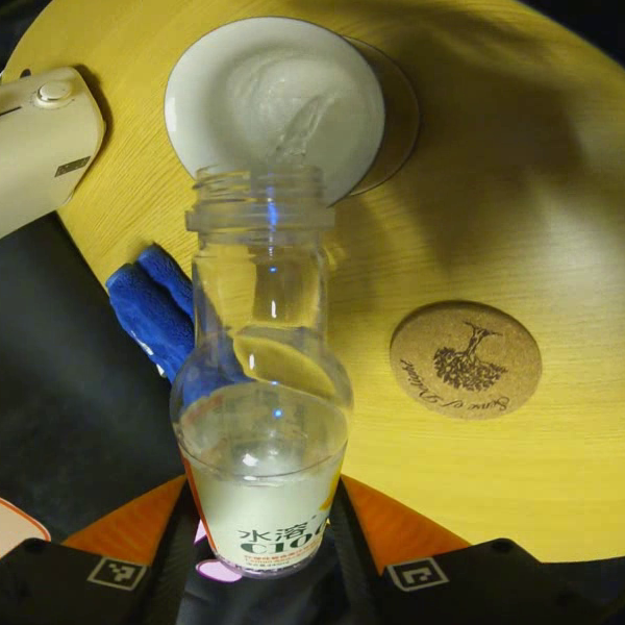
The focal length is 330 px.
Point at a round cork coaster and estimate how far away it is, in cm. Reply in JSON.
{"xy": [464, 353], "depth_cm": 15.8}
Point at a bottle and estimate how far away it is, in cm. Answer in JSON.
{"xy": [260, 390], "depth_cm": 8.8}
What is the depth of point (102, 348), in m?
0.408
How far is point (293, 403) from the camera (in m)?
0.089
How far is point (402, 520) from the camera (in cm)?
9.5
